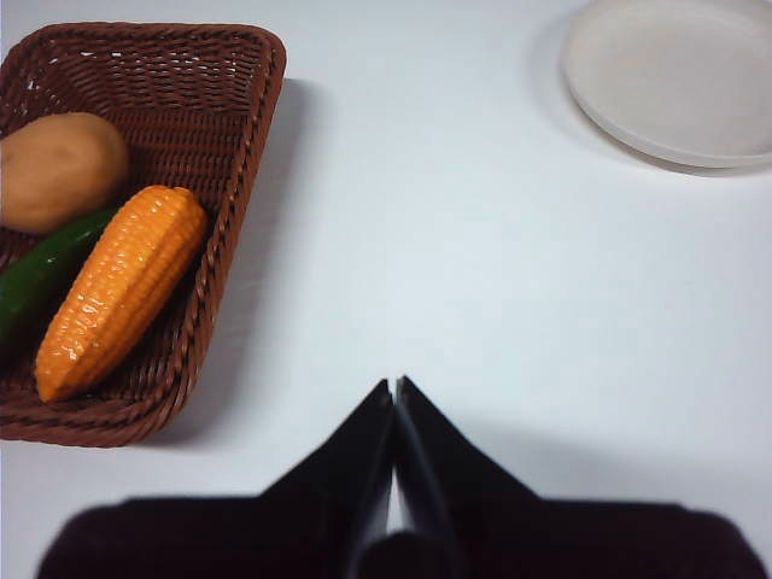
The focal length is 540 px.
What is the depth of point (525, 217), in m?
0.372
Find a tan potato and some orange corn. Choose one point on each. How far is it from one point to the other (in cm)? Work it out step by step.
Tan potato: pixel (65, 162), depth: about 31.8 cm
Orange corn: pixel (138, 262), depth: about 29.0 cm
Difference across the image: about 8.1 cm
Depth difference = 31.8 - 29.0 = 2.8 cm
Distance = sqrt(difference across the image^2 + depth difference^2) = sqrt(8.1^2 + 2.8^2) = 8.6 cm
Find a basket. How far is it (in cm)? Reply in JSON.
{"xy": [188, 91], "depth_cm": 40.3}
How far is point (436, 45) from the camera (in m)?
0.466
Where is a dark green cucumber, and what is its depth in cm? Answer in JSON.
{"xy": [39, 278], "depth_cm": 30.1}
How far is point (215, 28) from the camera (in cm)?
37.5
